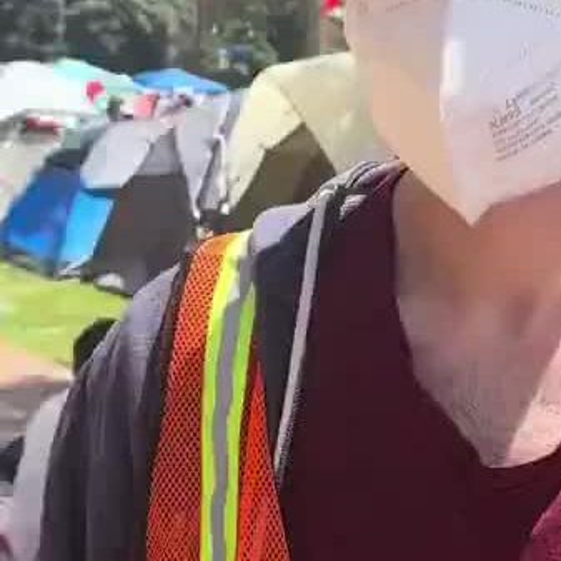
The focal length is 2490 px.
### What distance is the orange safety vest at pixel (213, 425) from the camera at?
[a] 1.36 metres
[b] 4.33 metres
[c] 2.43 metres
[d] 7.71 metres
a

